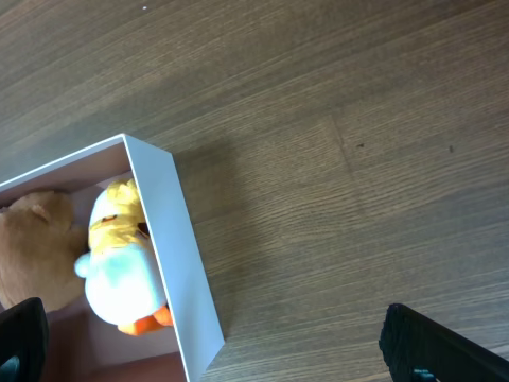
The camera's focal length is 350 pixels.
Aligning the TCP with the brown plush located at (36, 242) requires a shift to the left.
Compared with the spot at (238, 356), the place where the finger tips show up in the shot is higher.
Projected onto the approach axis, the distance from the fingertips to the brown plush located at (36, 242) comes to 172 mm.
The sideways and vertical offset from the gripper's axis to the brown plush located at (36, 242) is 157 mm left and 90 mm down.
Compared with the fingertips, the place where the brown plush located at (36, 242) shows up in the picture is higher.
